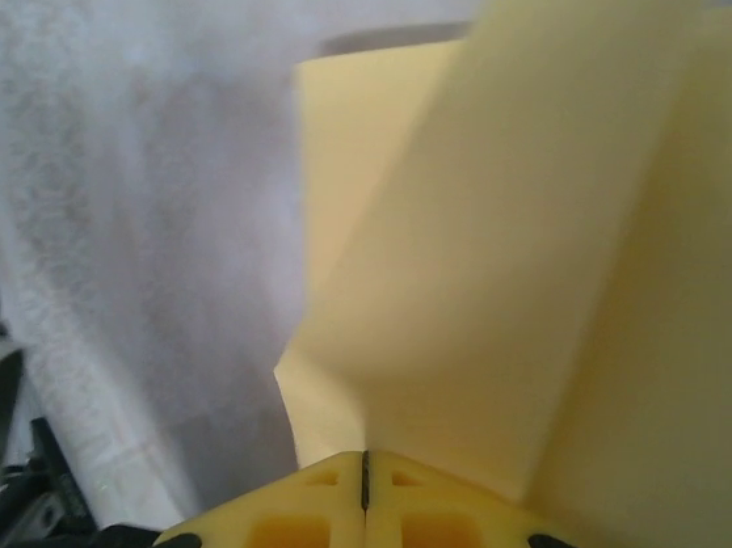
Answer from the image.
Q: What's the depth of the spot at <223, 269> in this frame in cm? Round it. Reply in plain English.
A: Relative to the camera, the spot at <223, 269> sits at a depth of 14 cm.
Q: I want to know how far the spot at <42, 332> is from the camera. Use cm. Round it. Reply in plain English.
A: The distance from the camera to the spot at <42, 332> comes out to 36 cm.
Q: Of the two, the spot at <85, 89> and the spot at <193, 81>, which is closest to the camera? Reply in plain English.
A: Of the spot at <85, 89> and the spot at <193, 81>, the one in front from the camera's view is the spot at <193, 81>.
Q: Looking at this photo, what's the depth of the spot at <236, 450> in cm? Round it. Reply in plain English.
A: Looking through the camera, the spot at <236, 450> is about 15 cm away.
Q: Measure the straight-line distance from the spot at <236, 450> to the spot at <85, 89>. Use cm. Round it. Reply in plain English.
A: The distance separating the spot at <236, 450> and the spot at <85, 89> is roughly 16 cm.
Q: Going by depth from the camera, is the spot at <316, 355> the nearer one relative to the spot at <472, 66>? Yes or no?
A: no
